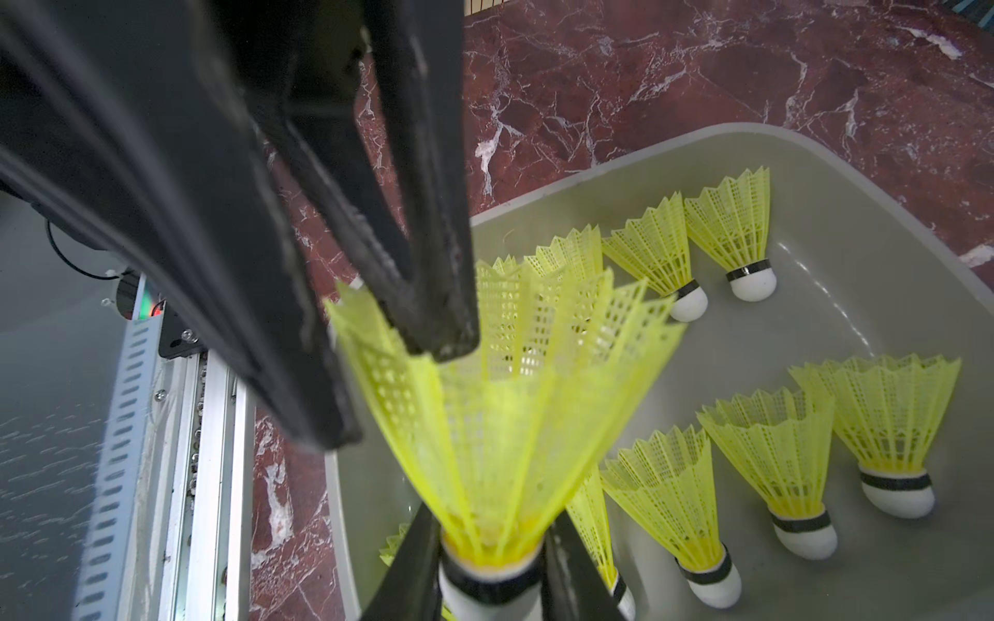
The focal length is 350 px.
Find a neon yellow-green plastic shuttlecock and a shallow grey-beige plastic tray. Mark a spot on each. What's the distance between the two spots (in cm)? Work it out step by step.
Neon yellow-green plastic shuttlecock: pixel (730, 210), depth ~ 23.3 cm
Shallow grey-beige plastic tray: pixel (875, 292), depth ~ 21.7 cm
Offset in the image plane ~ 9.5 cm
Depth offset = 23.3 - 21.7 = 1.6 cm
Distance = sqrt(offset in the image plane**2 + depth offset**2) = sqrt(9.5**2 + 1.6**2) = 9.6 cm
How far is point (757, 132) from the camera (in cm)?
23.8
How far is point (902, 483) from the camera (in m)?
0.181
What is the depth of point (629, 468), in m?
0.223
